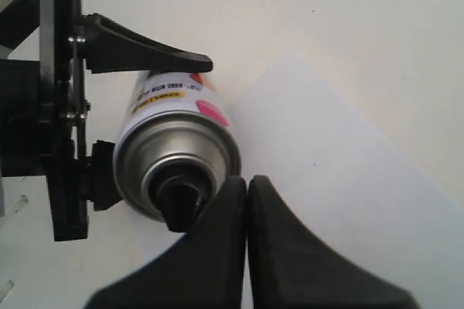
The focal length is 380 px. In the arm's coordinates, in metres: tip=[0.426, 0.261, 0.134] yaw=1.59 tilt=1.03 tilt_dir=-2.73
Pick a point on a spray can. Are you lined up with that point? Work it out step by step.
Spray can: pixel (176, 151)
Where the gripper would land if lowered vertically: (373, 287)
Error right in the picture ≈ -0.056 m
Error up in the picture ≈ 0.051 m
Picture right, in the arm's axes = (cos(yaw), sin(yaw)) = (cos(1.59), sin(1.59)) = (-0.019, 1.000)
Picture up, in the arm's axes = (-sin(yaw), cos(yaw)) = (-1.000, -0.019)
Move = error right · picture right + error up · picture up = -0.056 · (-0.019, 1.000) + 0.051 · (-1.000, -0.019) = (-0.050, -0.057) m
New position = tip + move = (0.426, 0.261) + (-0.050, -0.057) = (0.376, 0.204) m
Length of the move = √((-0.050)² + (-0.057)²) = 0.076 m
Lined up (within 0.02 m)? 0.076 ≥ 0.02, so no
